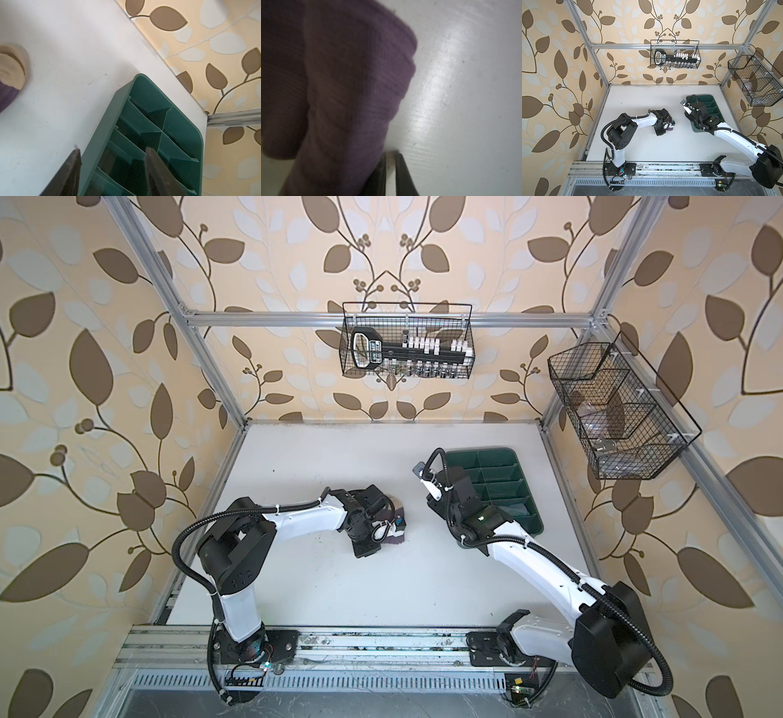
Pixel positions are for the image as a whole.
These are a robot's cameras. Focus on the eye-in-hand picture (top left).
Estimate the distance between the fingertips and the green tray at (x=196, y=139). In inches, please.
12.8
